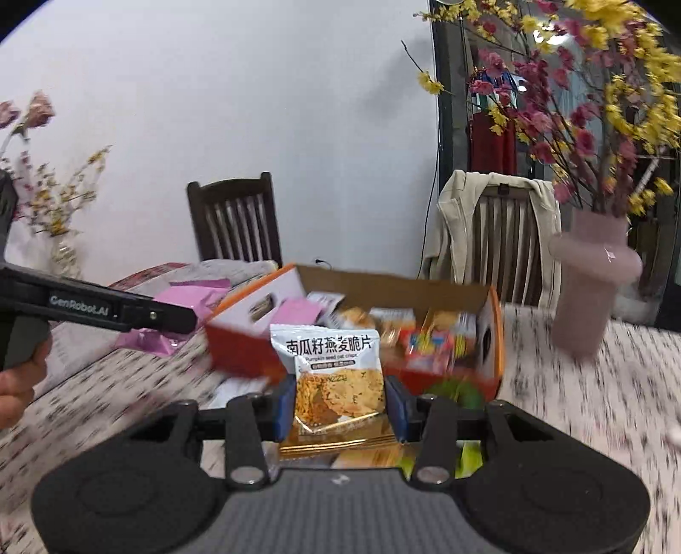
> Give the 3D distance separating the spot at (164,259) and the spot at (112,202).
My estimate is 0.254 m.
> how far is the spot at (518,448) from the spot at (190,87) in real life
About 1.155 m.
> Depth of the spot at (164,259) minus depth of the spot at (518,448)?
Roughly 0.790 m farther from the camera.
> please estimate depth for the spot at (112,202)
Estimated at 0.642 m.
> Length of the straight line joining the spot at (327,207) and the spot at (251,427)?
~1.745 m
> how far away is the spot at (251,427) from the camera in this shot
Somewhere near 0.075 m.
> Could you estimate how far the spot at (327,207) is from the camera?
That's 1.716 m.
